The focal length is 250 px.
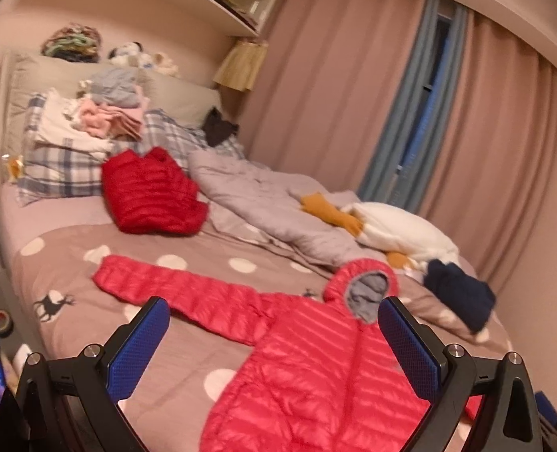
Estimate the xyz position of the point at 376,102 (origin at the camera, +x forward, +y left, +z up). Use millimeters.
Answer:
(1260, -590, 743)

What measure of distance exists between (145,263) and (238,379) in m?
0.29

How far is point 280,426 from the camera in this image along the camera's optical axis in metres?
0.24

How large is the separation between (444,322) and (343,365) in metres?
0.46

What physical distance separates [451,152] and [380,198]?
54.2 centimetres

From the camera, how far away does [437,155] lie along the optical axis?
116.0 cm

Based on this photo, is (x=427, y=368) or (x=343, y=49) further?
(x=343, y=49)

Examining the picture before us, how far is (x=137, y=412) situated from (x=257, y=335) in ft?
0.79

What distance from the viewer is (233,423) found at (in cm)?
22.4

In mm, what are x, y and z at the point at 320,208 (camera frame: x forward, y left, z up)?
(965, -167, 70)

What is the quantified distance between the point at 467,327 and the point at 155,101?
1592mm

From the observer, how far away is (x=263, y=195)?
1025 mm

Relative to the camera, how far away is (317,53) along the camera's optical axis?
1310 mm

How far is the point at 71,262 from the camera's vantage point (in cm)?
35.7

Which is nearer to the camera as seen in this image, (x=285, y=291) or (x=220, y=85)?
(x=285, y=291)

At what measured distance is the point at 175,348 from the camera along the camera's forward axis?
1.048 feet

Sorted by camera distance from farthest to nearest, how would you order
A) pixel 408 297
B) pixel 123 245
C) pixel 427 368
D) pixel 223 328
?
pixel 408 297, pixel 123 245, pixel 223 328, pixel 427 368

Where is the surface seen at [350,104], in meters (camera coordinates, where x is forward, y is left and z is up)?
(1.333, -0.443, 0.744)

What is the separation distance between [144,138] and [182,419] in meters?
0.88

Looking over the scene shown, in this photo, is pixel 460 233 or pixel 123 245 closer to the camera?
pixel 123 245

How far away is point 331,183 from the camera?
149.9 cm

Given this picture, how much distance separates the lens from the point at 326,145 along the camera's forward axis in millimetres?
1457

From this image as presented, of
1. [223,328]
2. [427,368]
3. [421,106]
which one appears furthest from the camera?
[421,106]
